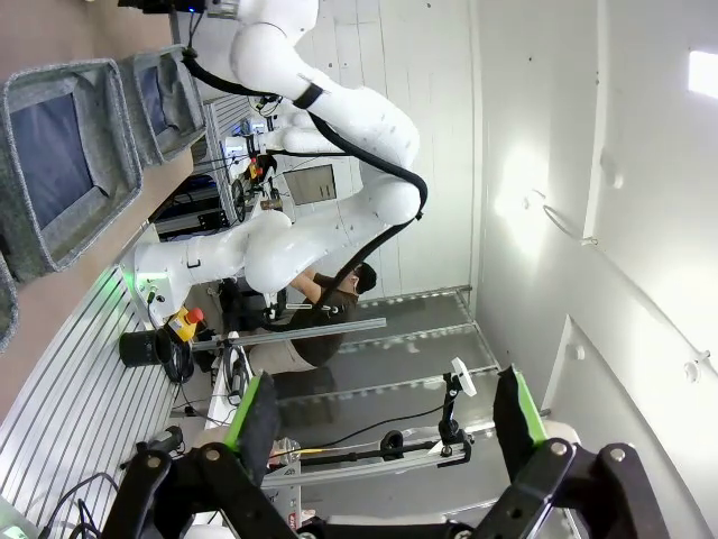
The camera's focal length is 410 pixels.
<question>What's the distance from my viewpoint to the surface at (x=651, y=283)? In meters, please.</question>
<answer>~1.74 meters</answer>
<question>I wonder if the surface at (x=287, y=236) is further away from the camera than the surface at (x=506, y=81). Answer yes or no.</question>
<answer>no</answer>
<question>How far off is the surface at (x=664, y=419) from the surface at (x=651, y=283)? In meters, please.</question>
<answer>~0.72 meters</answer>
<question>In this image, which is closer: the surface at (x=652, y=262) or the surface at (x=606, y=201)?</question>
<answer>the surface at (x=652, y=262)</answer>
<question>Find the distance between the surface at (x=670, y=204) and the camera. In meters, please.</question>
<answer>~1.53 meters</answer>
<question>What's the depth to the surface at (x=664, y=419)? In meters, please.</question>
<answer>~1.59 meters</answer>
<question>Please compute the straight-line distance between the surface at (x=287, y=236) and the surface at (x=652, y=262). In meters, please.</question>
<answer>~1.86 meters</answer>
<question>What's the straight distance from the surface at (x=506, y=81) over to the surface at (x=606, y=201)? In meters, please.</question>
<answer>~1.63 meters</answer>
